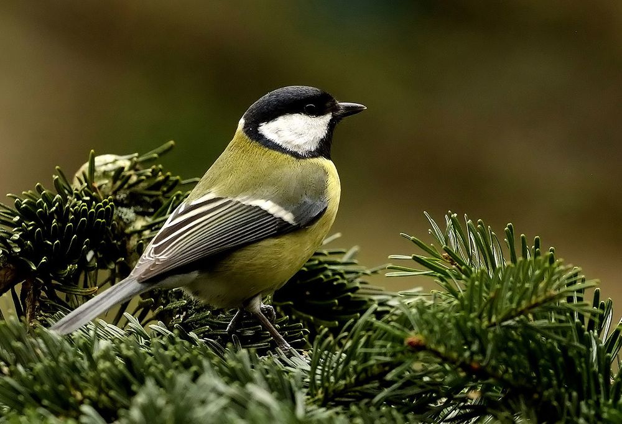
Prompt: Let me know whether the great tit bird exceeds 2 cm in width.
Response: yes

Prompt: In this picture, how far from the camera is the great tit bird?
Response: about 34.2 cm

